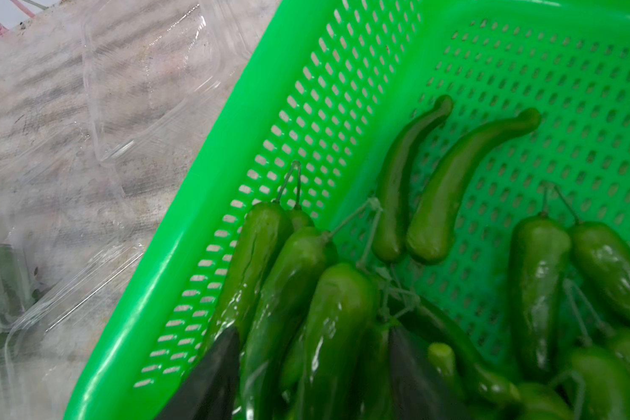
fingertip-to-pepper at (430, 234) displacement: 0.053 metres right, 0.011 metres up, 0.045 metres forward
the green basket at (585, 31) camera range: 0.163 metres
the green basket side relative to gripper (left/right): right
gripper-frame vertical shift to the green basket: 0.089 metres up
